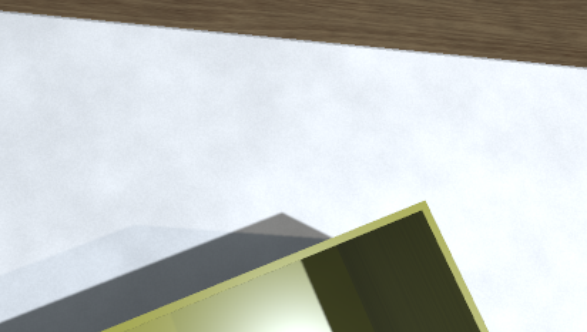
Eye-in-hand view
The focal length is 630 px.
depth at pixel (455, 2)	1423 mm.
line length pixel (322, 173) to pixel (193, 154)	54 mm.
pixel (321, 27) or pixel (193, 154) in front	Pixel (193, 154).
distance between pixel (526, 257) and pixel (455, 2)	1231 mm.
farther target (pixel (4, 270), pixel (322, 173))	Pixel (322, 173).
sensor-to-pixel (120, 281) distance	234 mm.
